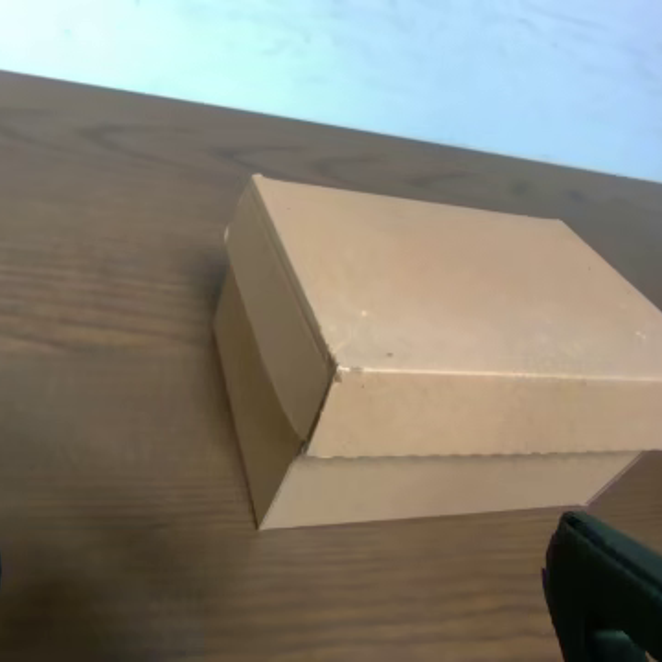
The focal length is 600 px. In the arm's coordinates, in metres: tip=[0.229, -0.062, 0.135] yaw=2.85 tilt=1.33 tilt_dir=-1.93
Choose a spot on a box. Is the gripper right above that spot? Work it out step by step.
Box: at (460, 374)
Spot straight below the gripper: below the image
Gap right in the image: about 0.081 m
Gap up in the image: about 0.098 m
Image right, in the arm's axes = (cos(yaw), sin(yaw)) = (cos(2.85), sin(2.85)) = (-0.958, 0.287)
Image up, in the arm's axes = (-sin(yaw), cos(yaw)) = (-0.287, -0.958)
Move = gap right * image right + gap up * image up = 0.081 * (-0.958, 0.287) + 0.098 * (-0.287, -0.958) = (-0.106, -0.071) m
Goal = tip + move = (0.229, -0.062) + (-0.106, -0.071) = (0.123, -0.133) m
Length of the move = sqrt((-0.106)^2 + (-0.071)^2) = 0.128 m
Lined up (within 0.02 m)? 0.128 >= 0.02, so no
